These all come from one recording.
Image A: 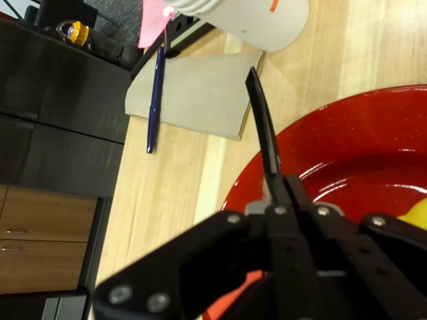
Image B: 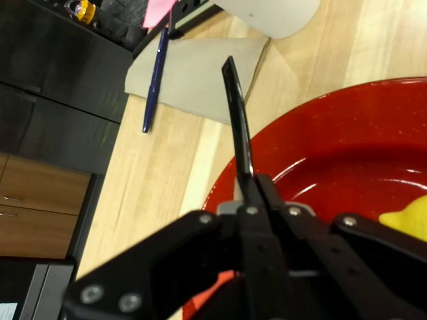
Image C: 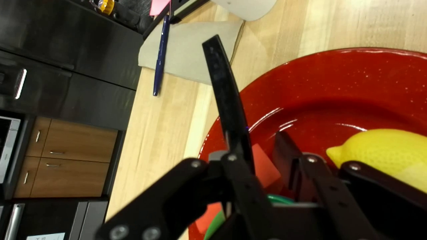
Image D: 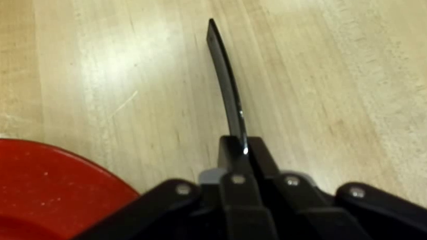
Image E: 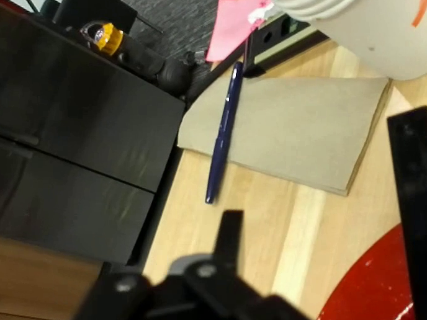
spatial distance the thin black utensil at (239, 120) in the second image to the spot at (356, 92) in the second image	77 mm
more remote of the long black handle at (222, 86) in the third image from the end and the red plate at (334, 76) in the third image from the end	the red plate
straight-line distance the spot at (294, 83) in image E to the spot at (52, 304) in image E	2278 mm
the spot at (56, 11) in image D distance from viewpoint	233 mm
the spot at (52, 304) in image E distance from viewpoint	2336 mm
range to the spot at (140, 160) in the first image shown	418 mm
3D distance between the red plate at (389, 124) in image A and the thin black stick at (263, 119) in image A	73 mm
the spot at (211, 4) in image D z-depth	218 mm
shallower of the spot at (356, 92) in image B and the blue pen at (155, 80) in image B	the spot at (356, 92) in image B
